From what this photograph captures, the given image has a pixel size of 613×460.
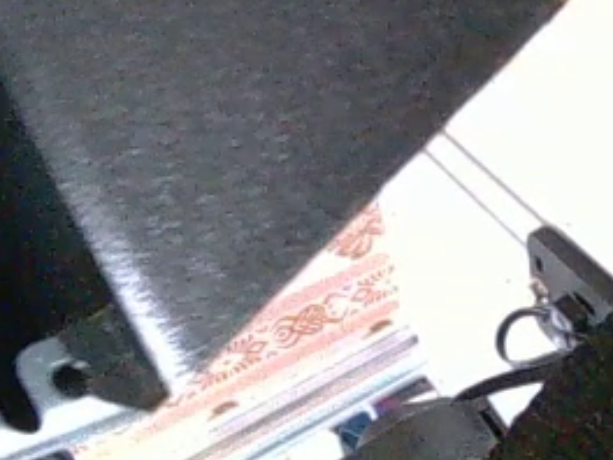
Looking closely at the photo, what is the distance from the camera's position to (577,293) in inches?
15.89

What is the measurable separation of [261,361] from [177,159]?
2.179 feet

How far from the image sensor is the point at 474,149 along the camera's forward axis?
45.6 cm

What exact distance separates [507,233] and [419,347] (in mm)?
309

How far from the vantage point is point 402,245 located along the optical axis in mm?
668

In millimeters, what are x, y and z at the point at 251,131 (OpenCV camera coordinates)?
(-3, -6, 54)

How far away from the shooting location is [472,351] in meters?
0.626

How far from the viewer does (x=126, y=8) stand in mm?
51

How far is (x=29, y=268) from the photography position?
7.4 centimetres

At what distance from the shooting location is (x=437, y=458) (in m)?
0.324

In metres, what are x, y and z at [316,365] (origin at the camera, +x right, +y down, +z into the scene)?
(0.010, 0.107, 0.741)

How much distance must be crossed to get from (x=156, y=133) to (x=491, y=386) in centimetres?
33.0

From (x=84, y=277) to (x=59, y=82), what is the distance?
2.2cm

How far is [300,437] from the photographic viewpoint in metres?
0.730

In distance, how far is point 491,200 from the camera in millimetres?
467

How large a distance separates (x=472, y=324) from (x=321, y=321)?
15.4 centimetres

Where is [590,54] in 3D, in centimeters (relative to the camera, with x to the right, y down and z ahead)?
(10.3, -6.3, 31.5)

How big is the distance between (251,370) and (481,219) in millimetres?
280
